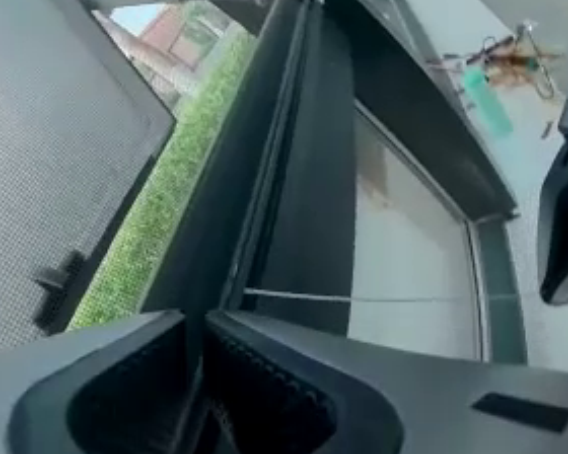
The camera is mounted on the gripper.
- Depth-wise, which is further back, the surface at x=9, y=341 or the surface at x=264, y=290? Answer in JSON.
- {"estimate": "surface at x=9, y=341"}
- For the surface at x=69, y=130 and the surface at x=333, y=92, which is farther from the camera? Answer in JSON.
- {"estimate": "surface at x=69, y=130"}
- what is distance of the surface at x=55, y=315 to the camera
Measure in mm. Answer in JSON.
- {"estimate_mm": 344}
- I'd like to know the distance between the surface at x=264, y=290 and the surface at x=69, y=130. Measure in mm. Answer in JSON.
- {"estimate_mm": 437}
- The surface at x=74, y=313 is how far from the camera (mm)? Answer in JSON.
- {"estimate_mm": 367}
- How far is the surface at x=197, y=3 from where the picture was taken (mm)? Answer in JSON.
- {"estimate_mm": 377}
